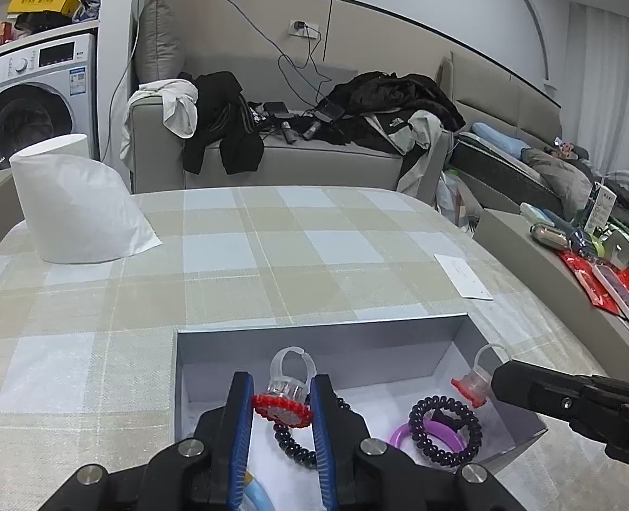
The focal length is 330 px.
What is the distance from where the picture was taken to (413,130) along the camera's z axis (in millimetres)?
1339

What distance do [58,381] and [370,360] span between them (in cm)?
21.2

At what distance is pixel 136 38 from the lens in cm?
97.5

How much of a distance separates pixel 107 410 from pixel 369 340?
16.7 centimetres

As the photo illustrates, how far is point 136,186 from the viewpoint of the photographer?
1.048 metres

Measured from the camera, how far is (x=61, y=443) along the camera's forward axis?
0.129 m

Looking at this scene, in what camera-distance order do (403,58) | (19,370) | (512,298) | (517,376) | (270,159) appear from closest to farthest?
(517,376)
(19,370)
(512,298)
(270,159)
(403,58)

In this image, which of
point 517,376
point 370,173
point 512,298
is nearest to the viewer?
point 517,376

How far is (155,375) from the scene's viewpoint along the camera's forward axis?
0.628ft

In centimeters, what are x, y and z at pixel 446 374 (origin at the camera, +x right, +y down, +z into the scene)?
(9.6, 8.1, 21.4)

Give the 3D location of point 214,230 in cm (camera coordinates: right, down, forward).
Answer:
(-11.3, -3.0, 37.0)

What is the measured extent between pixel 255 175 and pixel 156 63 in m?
0.663

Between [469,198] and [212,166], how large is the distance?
4.514ft

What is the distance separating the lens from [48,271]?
0.848 ft

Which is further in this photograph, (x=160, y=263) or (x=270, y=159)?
(x=270, y=159)

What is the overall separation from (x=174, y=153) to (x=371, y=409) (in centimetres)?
106.8

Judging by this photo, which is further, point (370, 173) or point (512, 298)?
point (370, 173)

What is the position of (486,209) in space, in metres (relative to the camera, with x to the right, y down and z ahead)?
(0.282, -0.083, 0.494)

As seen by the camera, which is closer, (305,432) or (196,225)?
(305,432)

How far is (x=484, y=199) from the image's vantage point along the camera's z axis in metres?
1.834

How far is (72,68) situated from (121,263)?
113.6cm

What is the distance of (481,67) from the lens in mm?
1945

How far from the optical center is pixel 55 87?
839mm
